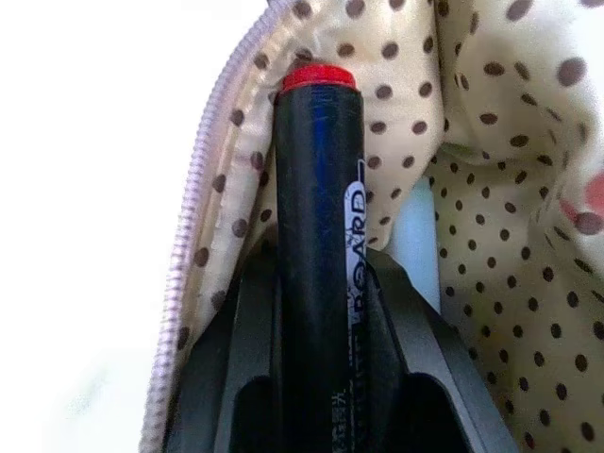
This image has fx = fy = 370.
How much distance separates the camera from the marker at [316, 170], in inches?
2.9 in
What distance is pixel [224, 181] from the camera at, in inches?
3.1 in
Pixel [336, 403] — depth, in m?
0.074 m
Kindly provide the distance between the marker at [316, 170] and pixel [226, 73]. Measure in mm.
27 mm
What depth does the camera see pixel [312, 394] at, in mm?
74 mm
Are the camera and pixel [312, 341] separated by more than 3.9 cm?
yep
